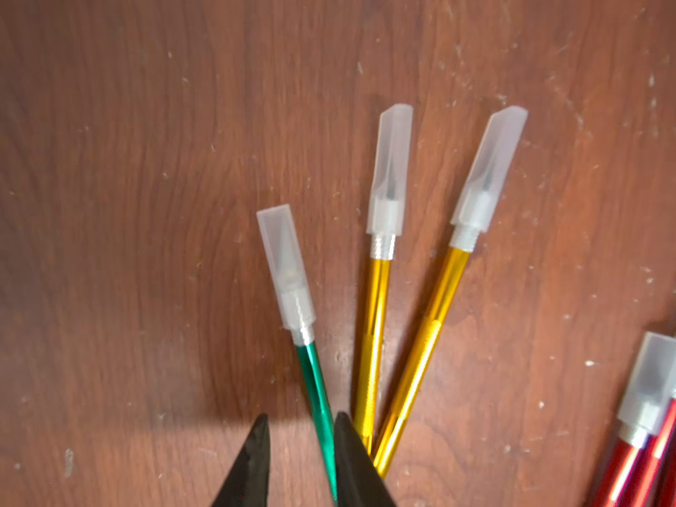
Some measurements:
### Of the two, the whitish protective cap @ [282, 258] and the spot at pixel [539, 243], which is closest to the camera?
The whitish protective cap @ [282, 258]

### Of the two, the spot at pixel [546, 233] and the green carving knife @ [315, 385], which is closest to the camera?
The green carving knife @ [315, 385]

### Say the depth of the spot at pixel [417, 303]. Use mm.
121 mm

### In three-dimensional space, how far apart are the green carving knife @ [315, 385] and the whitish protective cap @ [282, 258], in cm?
4.8 cm

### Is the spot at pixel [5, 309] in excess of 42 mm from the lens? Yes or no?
Yes

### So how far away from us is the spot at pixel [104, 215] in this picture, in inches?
3.6 in

